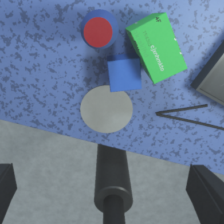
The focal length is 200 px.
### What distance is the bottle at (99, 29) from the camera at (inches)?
~8.1 in

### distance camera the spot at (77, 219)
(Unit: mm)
~1910 mm

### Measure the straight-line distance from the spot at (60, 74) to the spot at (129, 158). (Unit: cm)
~134.8 cm

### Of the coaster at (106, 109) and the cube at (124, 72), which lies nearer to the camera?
the cube

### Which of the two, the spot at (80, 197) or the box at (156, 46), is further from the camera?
the spot at (80, 197)

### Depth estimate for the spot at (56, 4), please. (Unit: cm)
~32.1 cm

